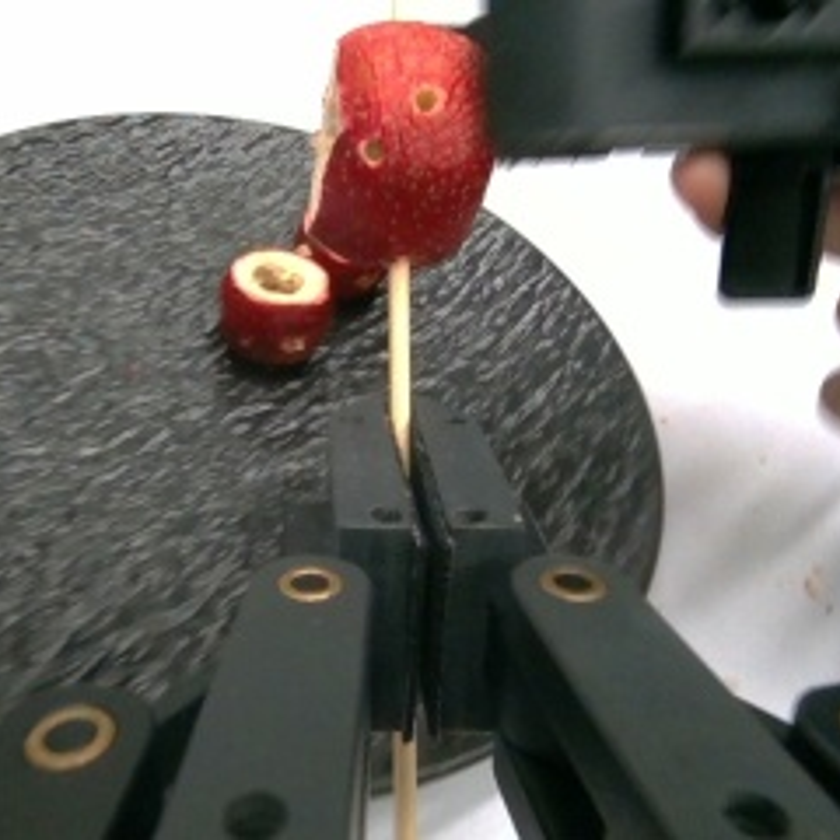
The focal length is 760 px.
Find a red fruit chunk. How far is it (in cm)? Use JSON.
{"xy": [274, 285], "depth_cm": 19.8}
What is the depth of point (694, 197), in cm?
15.3
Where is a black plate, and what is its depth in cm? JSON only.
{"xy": [36, 470], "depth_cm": 16.0}
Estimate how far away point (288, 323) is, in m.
0.189
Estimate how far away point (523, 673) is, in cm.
6.8
